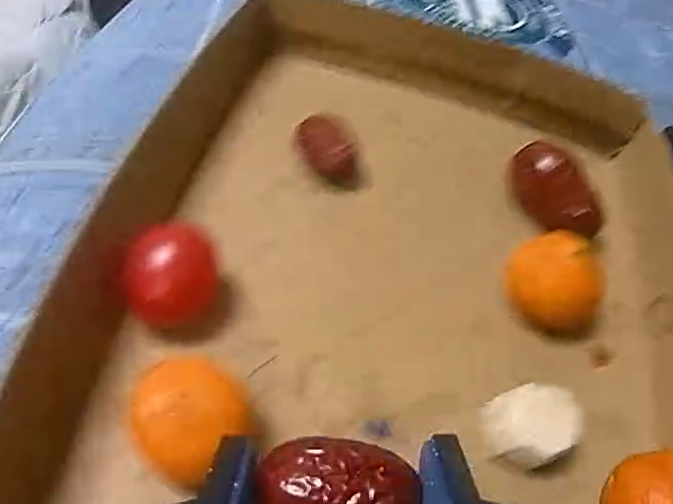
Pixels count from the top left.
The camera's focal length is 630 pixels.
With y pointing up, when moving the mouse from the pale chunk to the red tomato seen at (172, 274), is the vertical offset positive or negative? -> Positive.
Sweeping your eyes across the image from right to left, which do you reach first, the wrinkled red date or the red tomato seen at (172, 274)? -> The wrinkled red date.
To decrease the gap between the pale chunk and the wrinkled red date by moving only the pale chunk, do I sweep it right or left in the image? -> Left.
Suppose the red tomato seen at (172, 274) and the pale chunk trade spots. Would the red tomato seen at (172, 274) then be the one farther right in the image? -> Yes.
